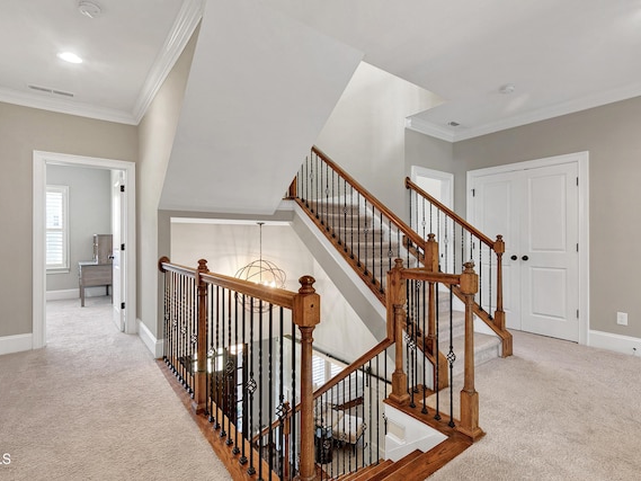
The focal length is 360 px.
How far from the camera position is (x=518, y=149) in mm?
4247

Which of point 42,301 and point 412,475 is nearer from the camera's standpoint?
point 412,475

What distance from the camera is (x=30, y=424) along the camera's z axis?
227 centimetres

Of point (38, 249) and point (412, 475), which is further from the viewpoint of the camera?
point (38, 249)

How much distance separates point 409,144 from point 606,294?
2.69 meters

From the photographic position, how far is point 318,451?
5.09 metres

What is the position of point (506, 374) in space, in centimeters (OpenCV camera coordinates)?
(156, 112, 291)

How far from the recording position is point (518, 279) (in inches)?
168

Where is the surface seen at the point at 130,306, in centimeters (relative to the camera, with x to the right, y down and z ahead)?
(-224, 78, 431)

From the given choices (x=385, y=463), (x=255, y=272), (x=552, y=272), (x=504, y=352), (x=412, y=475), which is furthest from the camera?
(x=255, y=272)

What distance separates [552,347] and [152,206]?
4366 mm

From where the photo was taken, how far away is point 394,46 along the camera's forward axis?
2686 mm

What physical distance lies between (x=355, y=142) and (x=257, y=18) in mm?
3049

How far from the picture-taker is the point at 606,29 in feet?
8.05

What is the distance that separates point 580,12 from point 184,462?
3.61 m

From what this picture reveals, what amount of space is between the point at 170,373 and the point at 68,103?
3.03 m

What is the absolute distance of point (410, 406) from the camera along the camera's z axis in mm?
2437

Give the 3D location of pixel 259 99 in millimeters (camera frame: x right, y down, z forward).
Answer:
(-467, -1094, 2789)

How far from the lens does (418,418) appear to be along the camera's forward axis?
7.56ft

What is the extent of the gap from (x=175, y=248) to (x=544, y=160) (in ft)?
16.0

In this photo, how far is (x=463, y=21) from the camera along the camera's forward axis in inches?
93.8

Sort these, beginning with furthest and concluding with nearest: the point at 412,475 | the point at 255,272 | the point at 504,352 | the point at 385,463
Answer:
the point at 255,272, the point at 504,352, the point at 385,463, the point at 412,475

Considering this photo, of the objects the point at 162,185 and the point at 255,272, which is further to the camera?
the point at 255,272
